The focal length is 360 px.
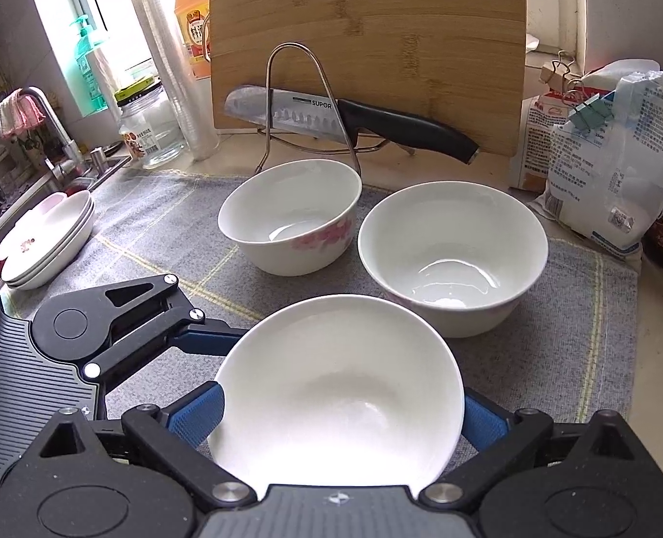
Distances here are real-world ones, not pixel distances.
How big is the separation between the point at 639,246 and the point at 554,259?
0.262 feet

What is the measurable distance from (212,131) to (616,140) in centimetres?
49.5

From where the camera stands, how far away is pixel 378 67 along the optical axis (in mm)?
284

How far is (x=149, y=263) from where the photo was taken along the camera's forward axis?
0.34 m

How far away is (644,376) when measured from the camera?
0.508ft

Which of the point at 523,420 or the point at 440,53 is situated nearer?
the point at 523,420

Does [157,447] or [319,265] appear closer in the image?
[157,447]

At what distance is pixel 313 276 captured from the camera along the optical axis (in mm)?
271

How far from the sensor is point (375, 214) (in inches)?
8.82

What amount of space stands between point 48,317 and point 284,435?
4.84 inches

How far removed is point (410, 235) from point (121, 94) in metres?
0.52

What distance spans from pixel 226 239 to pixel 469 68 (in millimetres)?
263

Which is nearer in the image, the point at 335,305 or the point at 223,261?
the point at 335,305

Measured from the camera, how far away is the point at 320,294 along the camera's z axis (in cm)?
25.7

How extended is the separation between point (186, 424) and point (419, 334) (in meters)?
0.09

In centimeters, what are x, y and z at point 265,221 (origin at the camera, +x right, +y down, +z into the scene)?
(-5.7, -4.1, 30.5)

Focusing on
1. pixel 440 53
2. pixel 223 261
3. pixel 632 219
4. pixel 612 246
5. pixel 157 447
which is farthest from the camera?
pixel 223 261

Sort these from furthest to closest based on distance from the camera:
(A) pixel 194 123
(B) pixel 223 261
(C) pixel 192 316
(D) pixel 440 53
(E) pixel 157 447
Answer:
1. (A) pixel 194 123
2. (B) pixel 223 261
3. (D) pixel 440 53
4. (C) pixel 192 316
5. (E) pixel 157 447

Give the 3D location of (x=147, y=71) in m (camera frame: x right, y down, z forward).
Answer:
(-0.441, -0.489, 0.696)

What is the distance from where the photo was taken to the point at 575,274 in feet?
0.72

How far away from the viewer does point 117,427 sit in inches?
2.95

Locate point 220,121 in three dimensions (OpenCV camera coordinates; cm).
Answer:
(-13.9, -18.9, 41.5)

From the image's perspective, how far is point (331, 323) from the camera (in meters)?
0.16
